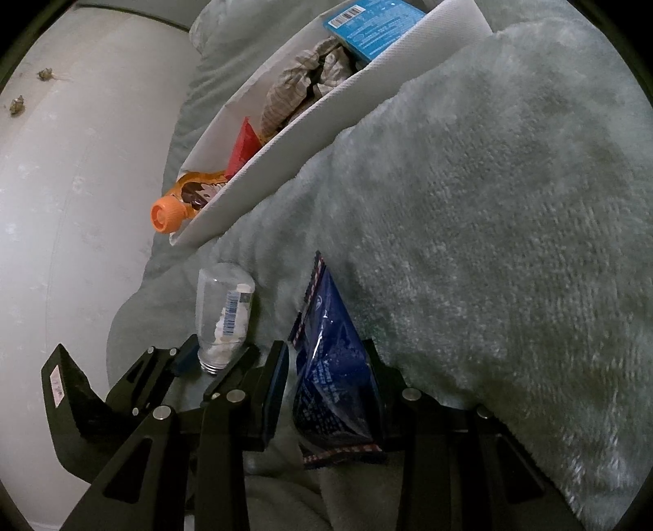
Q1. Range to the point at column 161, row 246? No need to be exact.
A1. It's about 33 centimeters away.

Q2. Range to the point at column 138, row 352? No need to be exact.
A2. It's about 21 centimeters away.

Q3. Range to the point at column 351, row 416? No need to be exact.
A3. It's about 8 centimeters away.

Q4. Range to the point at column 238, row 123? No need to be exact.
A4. It's about 22 centimeters away.

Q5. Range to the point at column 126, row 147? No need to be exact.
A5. It's about 45 centimeters away.

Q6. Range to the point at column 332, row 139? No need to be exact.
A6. It's about 12 centimeters away.

